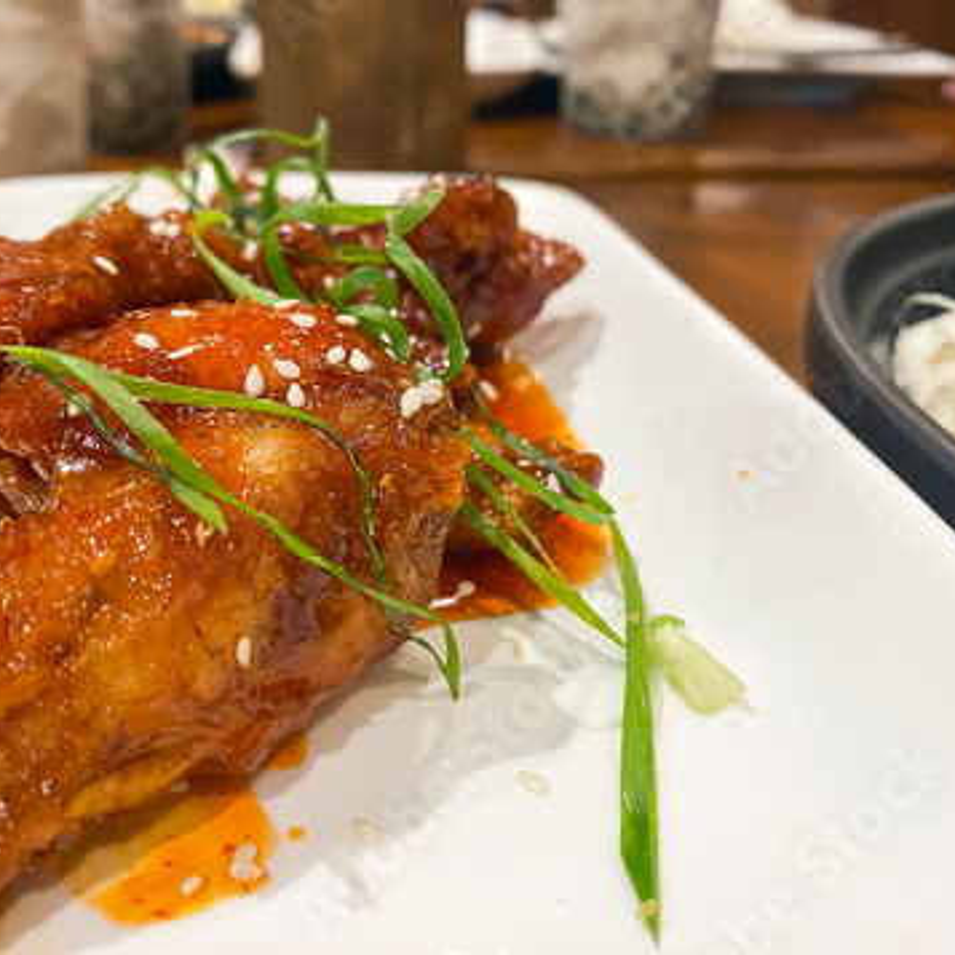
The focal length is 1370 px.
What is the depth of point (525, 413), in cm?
23.7
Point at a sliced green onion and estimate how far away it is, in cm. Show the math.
Position in the image: (638, 742)
Endpoints: (611, 522), (654, 934)
Apparent size = sqrt((654 - 611)**2 + (934 - 522)**2) = 414 px
True size ~ 4.8 cm
Distance from the camera = focal length * true size / apparent size = 1370 * 4.8 / 414 = 15.9 cm
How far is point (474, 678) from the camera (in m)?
0.179
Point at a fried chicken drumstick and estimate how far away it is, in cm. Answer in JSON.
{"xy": [119, 629], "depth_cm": 14.4}
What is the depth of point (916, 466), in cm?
18.5
